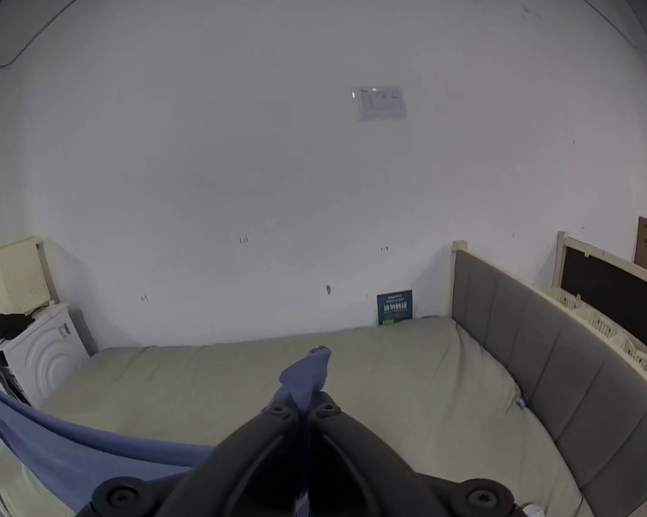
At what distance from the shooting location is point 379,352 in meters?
0.947

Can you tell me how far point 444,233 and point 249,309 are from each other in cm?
100.4

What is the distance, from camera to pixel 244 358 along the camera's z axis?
1008 millimetres

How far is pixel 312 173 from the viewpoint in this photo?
1.052 meters

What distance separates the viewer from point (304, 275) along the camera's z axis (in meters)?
1.161

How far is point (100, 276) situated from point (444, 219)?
1.887m

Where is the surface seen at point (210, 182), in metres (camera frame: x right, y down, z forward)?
(-0.496, -0.350, 1.041)

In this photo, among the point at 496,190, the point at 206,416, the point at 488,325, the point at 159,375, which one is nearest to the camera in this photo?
the point at 206,416

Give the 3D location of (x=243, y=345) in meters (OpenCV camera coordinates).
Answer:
(-0.378, 0.408, 1.117)

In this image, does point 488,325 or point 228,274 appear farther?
point 228,274

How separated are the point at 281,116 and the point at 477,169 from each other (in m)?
0.918

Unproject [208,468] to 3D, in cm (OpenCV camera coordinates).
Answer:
(-3.0, 5.6, 4.8)

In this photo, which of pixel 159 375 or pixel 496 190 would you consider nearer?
pixel 159 375

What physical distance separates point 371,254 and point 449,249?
38.8cm

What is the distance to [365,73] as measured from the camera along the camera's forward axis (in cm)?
94.1

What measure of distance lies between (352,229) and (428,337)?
562 millimetres

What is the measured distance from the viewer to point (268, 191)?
1.064m

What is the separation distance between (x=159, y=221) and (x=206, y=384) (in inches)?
31.35

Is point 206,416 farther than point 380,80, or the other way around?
point 380,80

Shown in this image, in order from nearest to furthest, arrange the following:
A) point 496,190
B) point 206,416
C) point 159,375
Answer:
point 206,416
point 159,375
point 496,190

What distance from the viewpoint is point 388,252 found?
114.8cm

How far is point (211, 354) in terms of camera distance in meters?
1.059

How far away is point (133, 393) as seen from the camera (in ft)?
2.516
